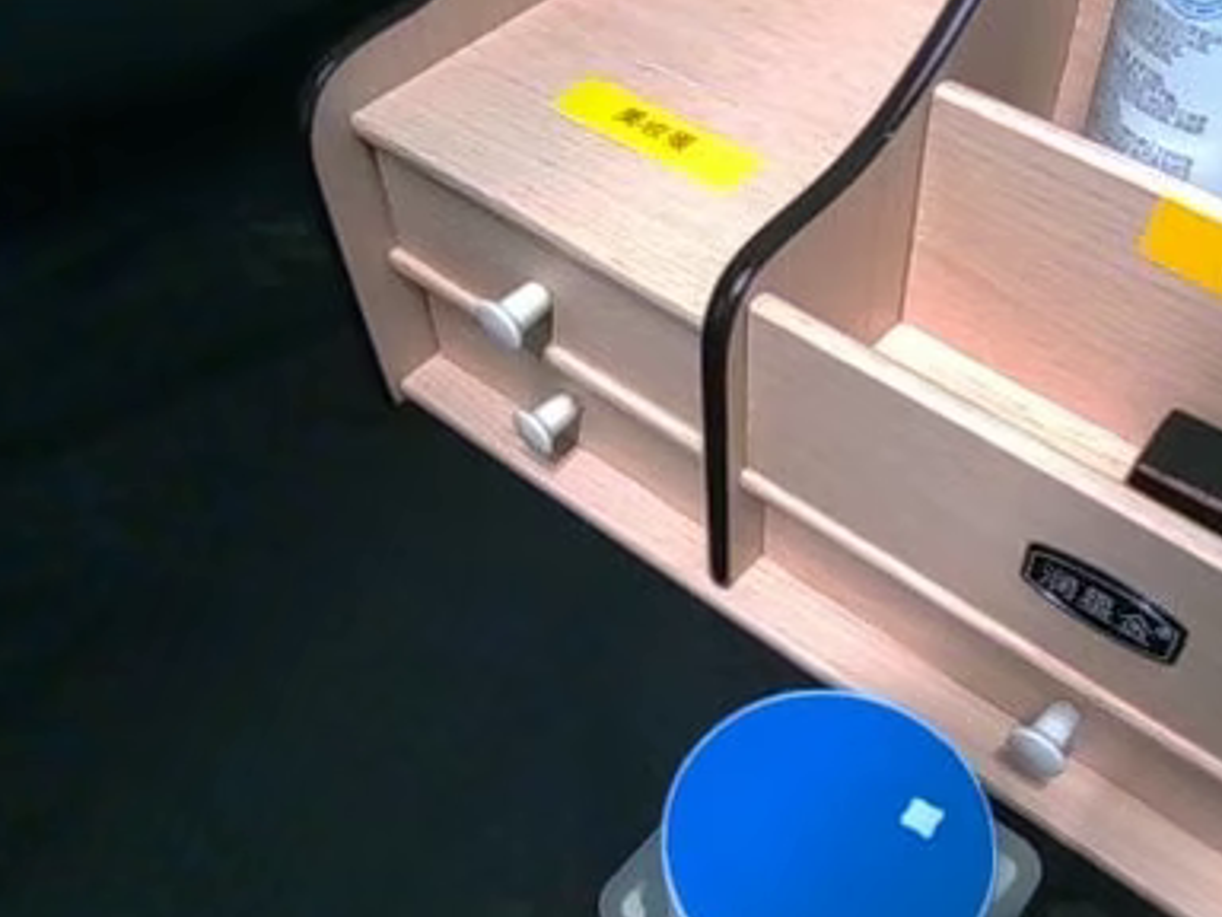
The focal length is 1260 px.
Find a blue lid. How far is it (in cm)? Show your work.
Position in the image: (825, 829)
Edges: (663, 848), (994, 848)
Apparent size = 994 - 663 = 331 px
Actual size ≈ 5.2 cm
Distance = focal length · actual size / apparent size = 1260 · 5.2 / 331 = 19.8 cm
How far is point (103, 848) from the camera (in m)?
0.255
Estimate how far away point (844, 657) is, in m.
0.277
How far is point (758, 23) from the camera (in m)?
0.290
